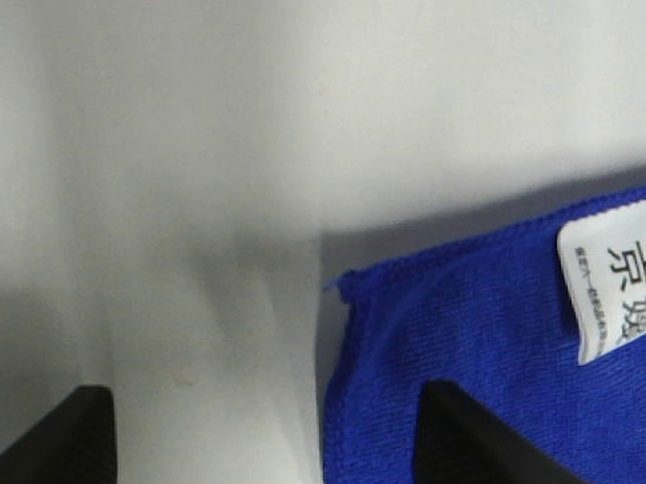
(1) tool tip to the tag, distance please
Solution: 8.2 cm
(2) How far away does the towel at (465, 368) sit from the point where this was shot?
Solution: 14.4 cm
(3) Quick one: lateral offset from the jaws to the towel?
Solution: 4.5 cm to the right
